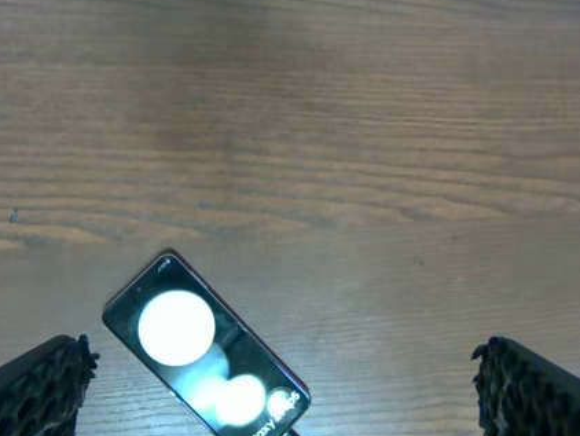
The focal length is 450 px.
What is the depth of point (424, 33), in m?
0.410
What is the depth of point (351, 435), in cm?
35.6
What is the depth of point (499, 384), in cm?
8.8
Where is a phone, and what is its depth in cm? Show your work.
Position in the image: (166, 315)
Edge pixels: (172, 393), (244, 323)
Size in pixels = √((244 − 172)² + (393 − 323)²) = 100 px
True size ≈ 7.3 cm
Distance from the camera = focal length × true size / size in pixels = 450 × 7.3 / 100 = 32.9 cm
